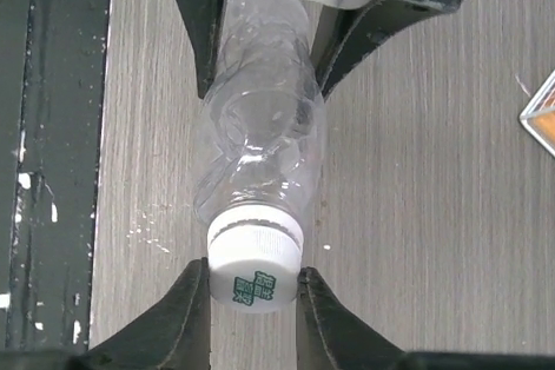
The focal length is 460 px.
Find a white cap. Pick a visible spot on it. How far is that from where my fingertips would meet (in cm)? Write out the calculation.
Where the fingertips would meet: pixel (255, 274), depth ≈ 14.9 cm
White cap: pixel (256, 242), depth ≈ 14.0 cm
Ahead = object depth - fingertip depth = 14.0 - 14.9 = -0.9 cm
Right of the fingertips ≈ 0.0 cm
Down from the fingertips ≈ -1.1 cm
Total distance = √(ahead² + right² + down²) = √((-0.9)² + 0.0² + (-1.1)²) = 1.4 cm
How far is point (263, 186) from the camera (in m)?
0.167
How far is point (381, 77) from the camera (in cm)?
40.5
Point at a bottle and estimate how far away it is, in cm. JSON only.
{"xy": [261, 143], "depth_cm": 18.2}
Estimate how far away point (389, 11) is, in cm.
14.9
